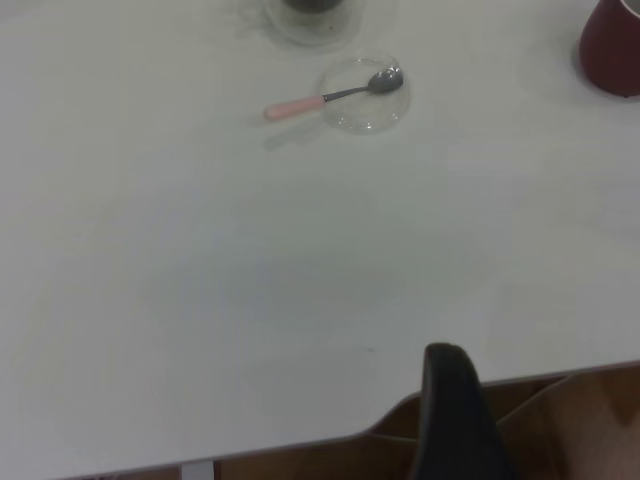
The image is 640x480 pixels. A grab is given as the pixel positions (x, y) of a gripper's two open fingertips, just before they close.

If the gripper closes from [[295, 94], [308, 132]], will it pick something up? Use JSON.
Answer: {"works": true}

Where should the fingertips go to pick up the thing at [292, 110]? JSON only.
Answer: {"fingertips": [[294, 98], [303, 130]]}

